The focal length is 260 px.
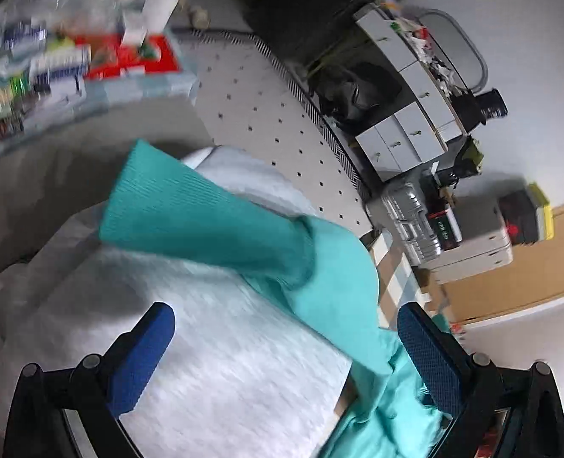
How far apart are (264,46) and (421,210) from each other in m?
1.367

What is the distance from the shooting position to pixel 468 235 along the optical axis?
128.6cm

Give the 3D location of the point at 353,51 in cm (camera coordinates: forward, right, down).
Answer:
(149.9, 50.5, -126.2)

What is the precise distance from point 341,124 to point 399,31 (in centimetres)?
71.1

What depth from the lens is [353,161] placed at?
152.1 cm

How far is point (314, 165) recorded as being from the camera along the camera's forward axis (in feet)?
4.063

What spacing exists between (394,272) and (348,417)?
33.4cm

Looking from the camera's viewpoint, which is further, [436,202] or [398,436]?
[436,202]

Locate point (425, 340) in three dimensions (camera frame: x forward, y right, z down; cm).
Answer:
(8.1, 5.4, 4.2)

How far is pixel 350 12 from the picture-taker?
1068 millimetres

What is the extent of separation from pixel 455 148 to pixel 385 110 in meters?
0.549

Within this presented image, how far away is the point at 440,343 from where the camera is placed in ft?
0.241

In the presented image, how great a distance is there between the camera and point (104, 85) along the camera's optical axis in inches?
14.20

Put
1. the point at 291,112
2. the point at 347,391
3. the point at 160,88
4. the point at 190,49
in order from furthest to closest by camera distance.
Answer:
the point at 291,112
the point at 190,49
the point at 160,88
the point at 347,391

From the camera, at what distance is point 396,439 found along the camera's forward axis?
360 mm

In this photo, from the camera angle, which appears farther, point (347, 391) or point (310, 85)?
point (310, 85)

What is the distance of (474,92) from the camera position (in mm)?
1153

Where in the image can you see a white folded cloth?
(218, 366)
